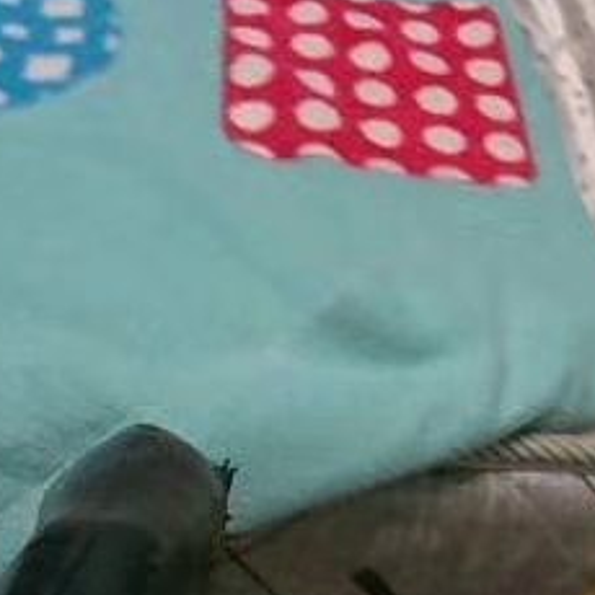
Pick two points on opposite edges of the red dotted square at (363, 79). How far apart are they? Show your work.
True size ≈ 13.6 cm
Endpoints: (222, 64), (518, 97)
Size in the image = √((518 - 222)² + (97 - 64)²) = 298 px
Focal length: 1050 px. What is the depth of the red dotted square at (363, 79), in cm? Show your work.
Distance from the camera = focal length · true size / size in the image = 1050 · 13.6 / 298 = 47.9 cm
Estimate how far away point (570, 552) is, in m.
0.35
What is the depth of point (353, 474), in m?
0.31
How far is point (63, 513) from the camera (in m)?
0.08
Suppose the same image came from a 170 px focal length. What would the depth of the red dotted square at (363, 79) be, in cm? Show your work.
Distance from the camera = focal length · true size / size in the image = 170 · 13.6 / 298 = 7.8 cm
